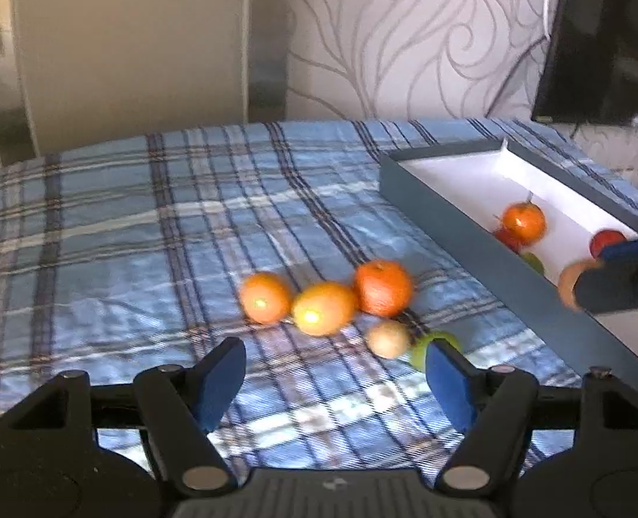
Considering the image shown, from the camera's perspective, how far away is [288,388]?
233mm

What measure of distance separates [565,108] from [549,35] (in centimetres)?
15.4

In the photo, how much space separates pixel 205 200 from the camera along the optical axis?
1.235ft

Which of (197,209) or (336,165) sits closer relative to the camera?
(197,209)

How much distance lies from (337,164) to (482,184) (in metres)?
0.150

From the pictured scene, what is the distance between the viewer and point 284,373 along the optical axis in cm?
24.1

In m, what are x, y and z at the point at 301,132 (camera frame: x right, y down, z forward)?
(-0.020, -0.135, 0.462)

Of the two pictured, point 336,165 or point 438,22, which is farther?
point 438,22

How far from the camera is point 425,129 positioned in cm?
53.0

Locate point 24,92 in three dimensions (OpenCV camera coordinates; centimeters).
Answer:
(-35.8, -19.6, 41.8)

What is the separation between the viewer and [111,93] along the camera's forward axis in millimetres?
469

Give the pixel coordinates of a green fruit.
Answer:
(419, 353)

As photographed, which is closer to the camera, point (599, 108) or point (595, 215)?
point (595, 215)

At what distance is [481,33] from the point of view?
0.646m

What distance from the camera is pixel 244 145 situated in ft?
1.416

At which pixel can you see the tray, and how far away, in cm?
(456, 211), 31.2 cm

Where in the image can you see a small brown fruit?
(388, 339)

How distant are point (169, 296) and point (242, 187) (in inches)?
5.94

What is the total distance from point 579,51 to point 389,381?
72.3 cm

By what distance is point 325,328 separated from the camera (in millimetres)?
256
